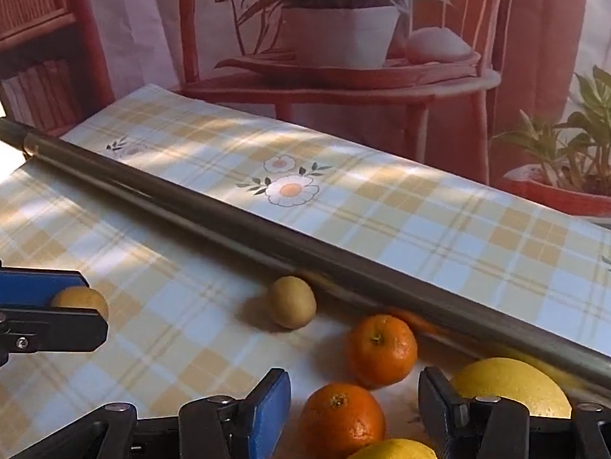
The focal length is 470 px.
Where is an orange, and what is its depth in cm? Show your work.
Pixel: (381, 343)
Opposite edges: (382, 314), (382, 386)
Size in pixels = 386 - 314 = 72 px
True size ≈ 3.4 cm
Distance = focal length · true size / size in pixels = 470 · 3.4 / 72 = 22.2 cm
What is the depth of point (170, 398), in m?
0.225
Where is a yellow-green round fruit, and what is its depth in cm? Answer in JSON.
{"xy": [513, 379], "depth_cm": 17.2}
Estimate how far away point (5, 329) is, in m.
0.134
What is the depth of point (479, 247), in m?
0.298
